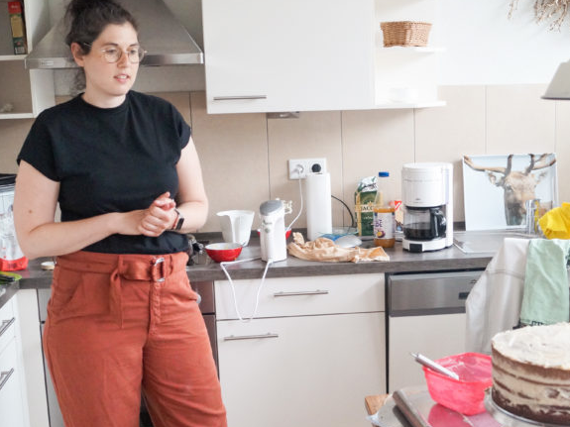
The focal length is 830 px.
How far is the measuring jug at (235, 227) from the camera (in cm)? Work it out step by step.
Edge pixels: (216, 214), (254, 214)
True span ≈ 13.4 cm
Span in the image = 254 − 216 = 38 px
Distance = focal length × true span / span in the image = 830 × 13.4 / 38 = 292.7 cm
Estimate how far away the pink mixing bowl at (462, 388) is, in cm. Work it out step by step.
Edge pixels: (425, 382), (491, 382)
True span ≈ 12.9 cm
Span in the image = 491 − 425 = 66 px
Distance = focal length × true span / span in the image = 830 × 12.9 / 66 = 162.2 cm
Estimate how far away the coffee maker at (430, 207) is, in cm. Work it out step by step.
Edge pixels: (426, 162), (428, 252)
True span ≈ 30.8 cm
Span in the image = √((428 − 426)² + (252 − 162)²) = 90 px
Distance = focal length × true span / span in the image = 830 × 30.8 / 90 = 284.0 cm
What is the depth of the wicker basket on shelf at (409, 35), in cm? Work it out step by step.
Edge pixels: (380, 27), (432, 27)
True span ≈ 18.6 cm
Span in the image = 432 − 380 = 52 px
Distance = focal length × true span / span in the image = 830 × 18.6 / 52 = 296.9 cm
